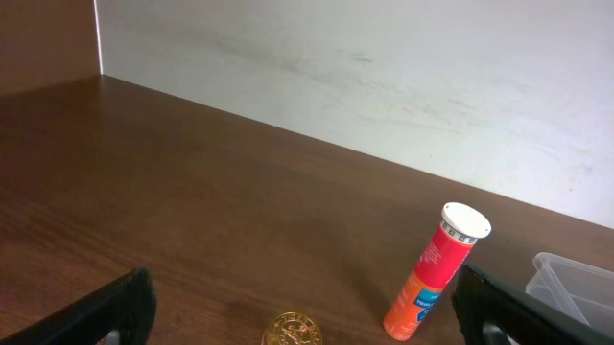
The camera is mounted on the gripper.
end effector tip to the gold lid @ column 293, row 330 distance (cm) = 19.3
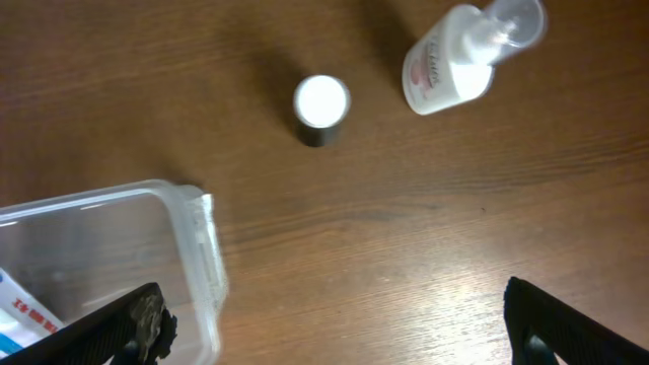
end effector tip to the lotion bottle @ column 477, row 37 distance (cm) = 18.2
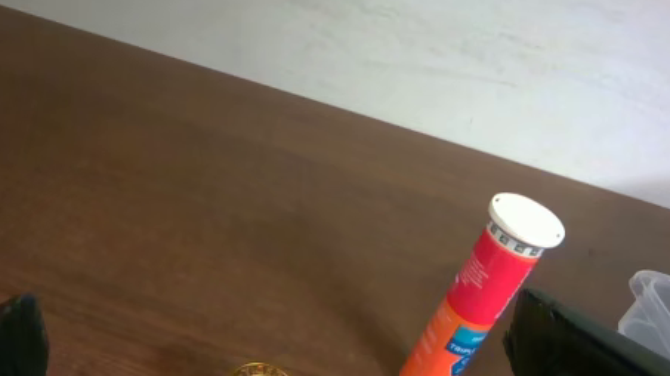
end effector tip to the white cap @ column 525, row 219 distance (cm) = 16.1
